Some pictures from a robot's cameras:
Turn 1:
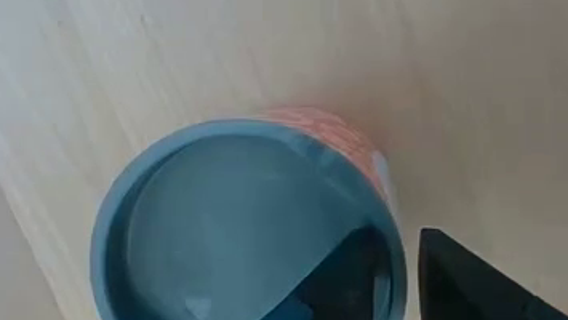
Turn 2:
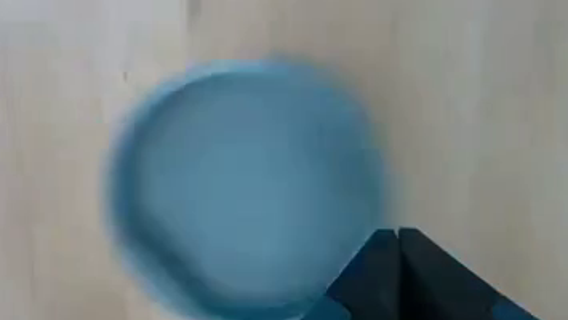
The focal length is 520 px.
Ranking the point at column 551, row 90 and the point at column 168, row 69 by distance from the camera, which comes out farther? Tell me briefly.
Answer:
The point at column 168, row 69 sits farther back.
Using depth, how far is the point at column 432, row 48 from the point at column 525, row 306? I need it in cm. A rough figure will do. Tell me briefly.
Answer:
I'd say 9 cm.
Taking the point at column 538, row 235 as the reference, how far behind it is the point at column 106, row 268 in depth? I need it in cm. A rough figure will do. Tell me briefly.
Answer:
Around 16 cm, I think.
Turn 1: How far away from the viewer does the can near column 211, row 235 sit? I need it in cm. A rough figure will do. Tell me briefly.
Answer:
It's roughly 12 cm from the lens.
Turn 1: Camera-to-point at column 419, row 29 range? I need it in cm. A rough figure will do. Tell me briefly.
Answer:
Around 14 cm.
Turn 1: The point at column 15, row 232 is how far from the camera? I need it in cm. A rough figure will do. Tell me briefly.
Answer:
About 18 cm from the camera.
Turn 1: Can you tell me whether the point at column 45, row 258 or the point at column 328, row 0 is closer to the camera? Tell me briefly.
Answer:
Going with the point at column 328, row 0.
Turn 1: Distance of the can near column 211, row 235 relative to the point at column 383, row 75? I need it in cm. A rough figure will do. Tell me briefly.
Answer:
That's roughly 7 cm.
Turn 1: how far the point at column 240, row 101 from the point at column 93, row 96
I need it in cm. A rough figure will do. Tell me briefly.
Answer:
Roughly 5 cm in a straight line.
